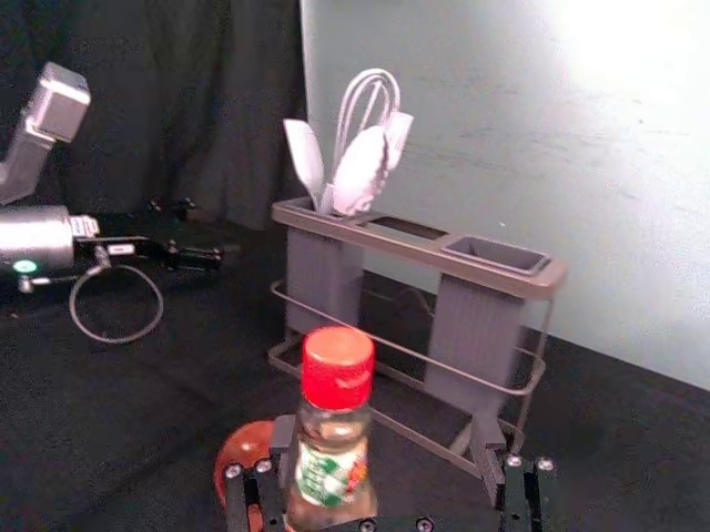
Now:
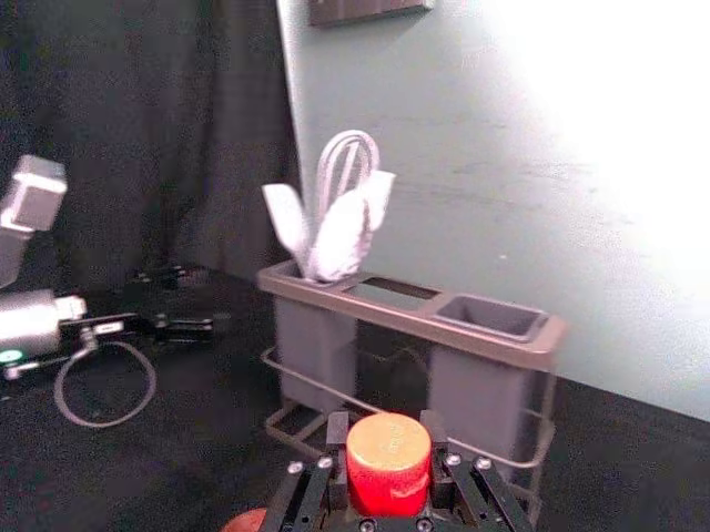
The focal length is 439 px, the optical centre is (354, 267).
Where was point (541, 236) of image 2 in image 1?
[541, 206]
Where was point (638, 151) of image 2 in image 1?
[646, 126]
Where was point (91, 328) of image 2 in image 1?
[104, 247]
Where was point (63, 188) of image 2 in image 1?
[88, 101]
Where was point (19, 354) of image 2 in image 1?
[33, 266]
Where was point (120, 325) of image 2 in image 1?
[131, 248]
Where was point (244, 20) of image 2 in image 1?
out of view
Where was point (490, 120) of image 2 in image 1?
[503, 85]
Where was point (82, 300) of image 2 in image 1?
[95, 221]
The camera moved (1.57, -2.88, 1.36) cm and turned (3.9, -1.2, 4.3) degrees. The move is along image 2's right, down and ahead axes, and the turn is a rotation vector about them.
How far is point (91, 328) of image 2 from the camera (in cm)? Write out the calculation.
In image 1: (104, 247)
Lens distortion: small
Without the rotation = (104, 247) rotated by (-3.9, 1.2, -4.3) degrees = (116, 295)
Disparity in y = 295 − 328 = -33 px
Pixels from centre = 295 − 267 = 28 px
Depth = (focal length × move down − pixels from centre × move ahead) / disparity = (439 × (-2.88) − 28 × 1.36) / (-33) = (-1264.32 − 38.08) / (-33) = -1302.4 / (-33) = 39.5 cm
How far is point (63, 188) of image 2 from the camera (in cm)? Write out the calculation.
In image 1: (88, 101)
Lens distortion: small
Without the rotation = (88, 101) rotated by (-3.9, 1.2, -4.3) degrees = (96, 155)
Disparity in x = 96 − 63 = 33 px
Pixels from centre = 96 − 354 = -258 px
Depth = (focal length × move right − pixels from centre × move ahead) / disparity = (439 × 1.57 − (-258) × 1.36) / 33 = (689.23 − (-350.88)) / 33 = 1040.11 / 33 = 31.5 cm
